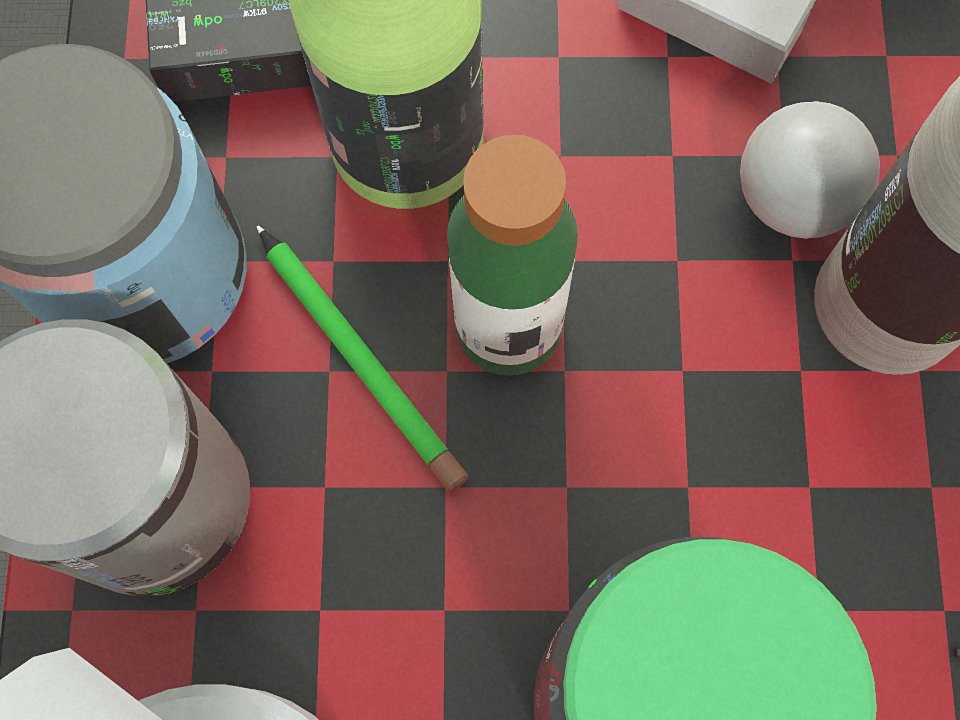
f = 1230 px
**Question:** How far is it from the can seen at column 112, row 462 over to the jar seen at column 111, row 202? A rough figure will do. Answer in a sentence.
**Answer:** In the real scene, the can seen at column 112, row 462 and the jar seen at column 111, row 202 are separated by 8 cm, point to point.

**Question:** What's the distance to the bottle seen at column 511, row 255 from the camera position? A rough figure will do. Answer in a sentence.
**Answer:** The bottle seen at column 511, row 255 has a depth from the camera of 38 cm.

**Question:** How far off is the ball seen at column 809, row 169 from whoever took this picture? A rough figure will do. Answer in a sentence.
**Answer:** The range from the camera to the ball seen at column 809, row 169 is 45 cm.

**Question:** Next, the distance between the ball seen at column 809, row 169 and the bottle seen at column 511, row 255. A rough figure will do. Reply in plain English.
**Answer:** Straight-line distance, the ball seen at column 809, row 169 to the bottle seen at column 511, row 255: 14 cm.

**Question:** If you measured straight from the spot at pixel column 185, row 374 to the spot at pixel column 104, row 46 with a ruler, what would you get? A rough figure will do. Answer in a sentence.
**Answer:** A string stretched from the spot at pixel column 185, row 374 to the spot at pixel column 104, row 46 would measure 15 cm.

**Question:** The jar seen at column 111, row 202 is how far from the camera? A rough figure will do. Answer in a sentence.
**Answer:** The depth of the jar seen at column 111, row 202 is 38 cm.

